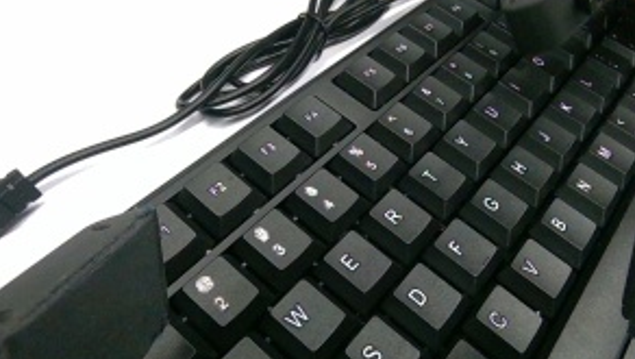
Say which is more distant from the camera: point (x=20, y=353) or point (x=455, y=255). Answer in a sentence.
Of point (x=20, y=353) and point (x=455, y=255), the more distant from the viewpoint is point (x=455, y=255).
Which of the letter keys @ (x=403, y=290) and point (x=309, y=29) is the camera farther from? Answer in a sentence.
For the letter keys @ (x=403, y=290) versus point (x=309, y=29), the deeper object is point (x=309, y=29).
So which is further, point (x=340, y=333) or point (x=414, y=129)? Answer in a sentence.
Of point (x=340, y=333) and point (x=414, y=129), the camera is farther from point (x=414, y=129).
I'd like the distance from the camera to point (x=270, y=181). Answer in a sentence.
The camera is separated from point (x=270, y=181) by 5.3 in.
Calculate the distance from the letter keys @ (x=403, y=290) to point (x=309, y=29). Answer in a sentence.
Point (x=309, y=29) lies at a distance from the letter keys @ (x=403, y=290) of about 4.7 in.
